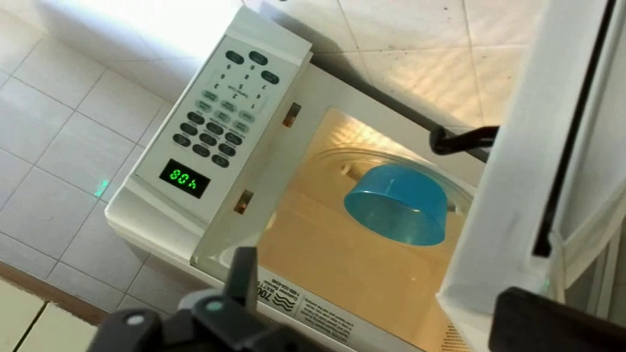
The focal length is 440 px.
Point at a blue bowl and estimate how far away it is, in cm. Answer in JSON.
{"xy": [400, 205], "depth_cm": 46.7}
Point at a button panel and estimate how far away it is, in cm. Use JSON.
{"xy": [221, 110], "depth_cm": 39.1}
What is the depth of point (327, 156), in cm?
52.0
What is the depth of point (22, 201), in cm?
65.9
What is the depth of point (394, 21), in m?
0.396
